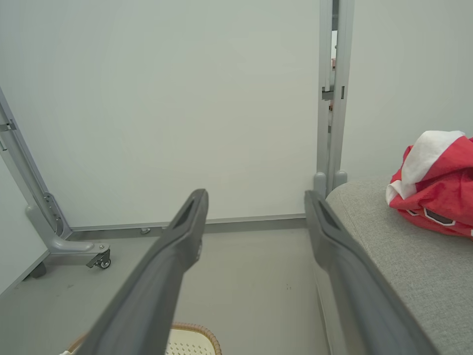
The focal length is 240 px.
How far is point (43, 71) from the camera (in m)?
0.643
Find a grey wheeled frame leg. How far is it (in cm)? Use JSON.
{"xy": [60, 247], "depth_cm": 75.3}
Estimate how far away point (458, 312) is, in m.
0.224
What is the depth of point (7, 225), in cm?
63.9
